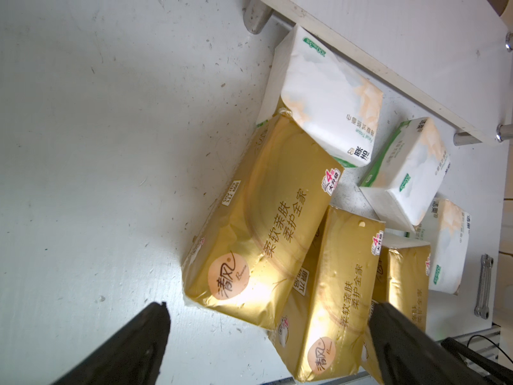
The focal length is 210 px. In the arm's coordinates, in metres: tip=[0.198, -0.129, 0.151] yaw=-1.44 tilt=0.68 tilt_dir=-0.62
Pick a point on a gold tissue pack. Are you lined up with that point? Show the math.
Gold tissue pack: pixel (244, 258)
Where the gripper would land if lowered vertically: (224, 267)
Offset right in the picture ≈ 0.015 m
Offset up in the picture ≈ 0.004 m
Picture right, in the arm's axes = (cos(yaw), sin(yaw)) = (cos(-1.44), sin(-1.44)) = (0.130, -0.991)
Picture up, in the arm's axes = (-sin(yaw), cos(yaw)) = (0.991, 0.130)
Move = offset right * picture right + offset up * picture up = 0.015 * (0.130, -0.991) + 0.004 * (0.991, 0.130) = (0.006, -0.014) m
Target = tip + move = (0.198, -0.129) + (0.006, -0.014) = (0.204, -0.143) m
Length of the move = sqrt(0.006^2 + (-0.014)^2) = 0.015 m
Lined up (within 0.02 m)? 0.015 < 0.02, so yes
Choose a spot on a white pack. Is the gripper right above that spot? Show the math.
White pack: pixel (403, 181)
Where the gripper would land if lowered vertically: (224, 267)
Offset right in the picture ≈ 0.239 m
Offset up in the picture ≈ 0.064 m
Picture right, in the arm's axes = (cos(yaw), sin(yaw)) = (cos(-1.44), sin(-1.44)) = (0.130, -0.991)
Picture up, in the arm's axes = (-sin(yaw), cos(yaw)) = (0.991, 0.130)
Move = offset right * picture right + offset up * picture up = 0.239 * (0.130, -0.991) + 0.064 * (0.991, 0.130) = (0.094, -0.229) m
Target = tip + move = (0.198, -0.129) + (0.094, -0.229) = (0.292, -0.358) m
Length of the move = sqrt(0.094^2 + (-0.229)^2) = 0.248 m
Lined up (within 0.02 m)? 0.248 >= 0.02, so no
